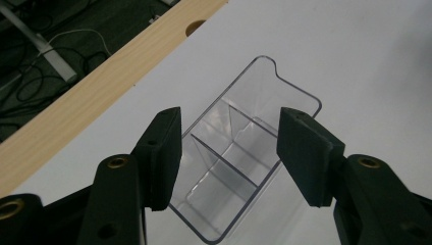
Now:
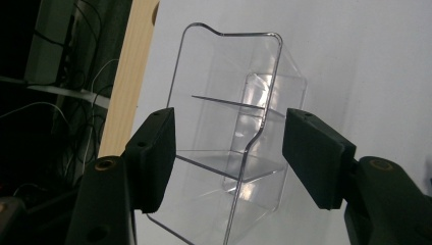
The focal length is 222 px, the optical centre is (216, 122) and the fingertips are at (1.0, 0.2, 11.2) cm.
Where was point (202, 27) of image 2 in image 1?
[272, 62]
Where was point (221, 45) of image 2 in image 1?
[266, 84]
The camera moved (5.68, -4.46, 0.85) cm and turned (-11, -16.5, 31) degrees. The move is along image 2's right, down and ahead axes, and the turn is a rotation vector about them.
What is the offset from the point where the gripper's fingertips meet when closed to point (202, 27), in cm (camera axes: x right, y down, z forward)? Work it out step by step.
Match in image 1: (272, 62)
Lens distortion: small
Without the rotation = (272, 62) rotated by (11, 16.5, -31) degrees = (291, -38)
Shift in x = 291 - 202 = 89 px
Pixels from centre = 291 - 216 = 75 px
Depth = (focal length * move right - pixels from centre * move ahead) / shift = (222 * 5.68 - 75 * 0.85) / 89 = (1260.96 - 63.75) / 89 = 1197.21 / 89 = 13.5 cm
Right of the camera = (x - centre x) * depth / focal length = (202 - 216) * 13.5 / 222 = -0.9 cm
Down from the camera = (y - centre y) * depth / focal length = (27 - 122) * 13.5 / 222 = -5.8 cm
From the fingertips = (right, down, depth) - fingertips = (-0.9, -5.8, 13.5) - (1.0, 0.2, 11.2) = (-1.9, -6.0, 2.3) cm
Between the fingers? no
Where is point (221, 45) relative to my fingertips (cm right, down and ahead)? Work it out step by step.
Match in image 1: (266, 84)
Lens distortion: small
Without the rotation = (266, 84) rotated by (11, 16.5, -31) degrees = (297, -10)
Shift in x = 297 - 221 = 76 px
Pixels from centre = 297 - 216 = 81 px
Depth = (focal length * move right - pixels from centre * move ahead) / shift = (222 * 5.68 - 81 * 0.85) / 76 = (1260.96 - 68.85) / 76 = 1192.11 / 76 = 15.7 cm
Right of the camera = (x - centre x) * depth / focal length = (221 - 216) * 15.7 / 222 = 0.4 cm
Down from the camera = (y - centre y) * depth / focal length = (45 - 122) * 15.7 / 222 = -5.4 cm
From the fingertips = (right, down, depth) - fingertips = (0.4, -5.4, 15.7) - (1.0, 0.2, 11.2) = (-0.6, -5.6, 4.5) cm
Between the fingers? no
